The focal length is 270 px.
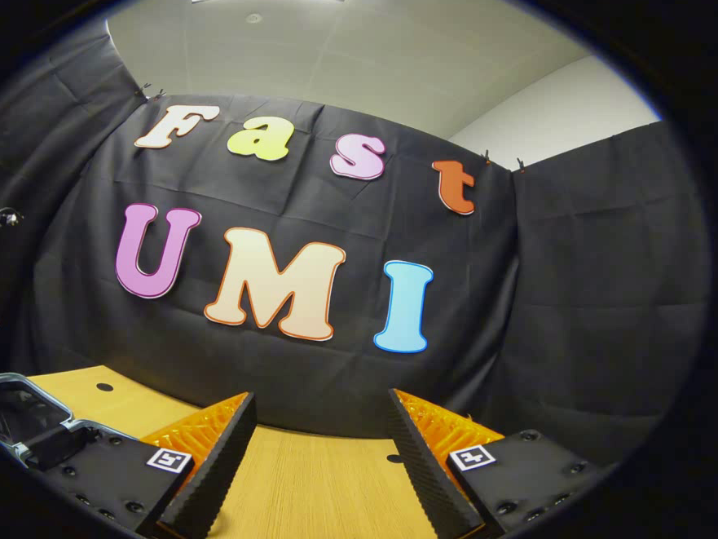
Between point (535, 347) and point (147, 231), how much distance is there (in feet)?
4.43

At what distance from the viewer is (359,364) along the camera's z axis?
2.237 feet

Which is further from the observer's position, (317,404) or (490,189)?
(490,189)

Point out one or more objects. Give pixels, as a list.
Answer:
- suitcase (14, 408)

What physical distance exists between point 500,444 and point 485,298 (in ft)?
2.91

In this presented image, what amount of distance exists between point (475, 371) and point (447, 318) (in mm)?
277

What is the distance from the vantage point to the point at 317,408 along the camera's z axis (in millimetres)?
632

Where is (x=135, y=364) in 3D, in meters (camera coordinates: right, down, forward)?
(-0.667, 0.327, 0.517)

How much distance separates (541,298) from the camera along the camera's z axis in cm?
79.6

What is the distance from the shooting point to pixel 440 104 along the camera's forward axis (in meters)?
1.99

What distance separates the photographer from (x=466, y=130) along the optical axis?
2164 mm

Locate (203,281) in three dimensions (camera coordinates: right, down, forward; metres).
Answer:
(-0.419, 0.035, 0.611)

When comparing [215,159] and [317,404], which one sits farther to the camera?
[215,159]

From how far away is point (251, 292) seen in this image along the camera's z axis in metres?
0.65

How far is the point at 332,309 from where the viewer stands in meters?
0.70

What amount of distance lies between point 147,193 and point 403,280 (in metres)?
0.90

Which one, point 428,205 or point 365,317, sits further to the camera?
point 428,205

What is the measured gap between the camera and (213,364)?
1.901 ft
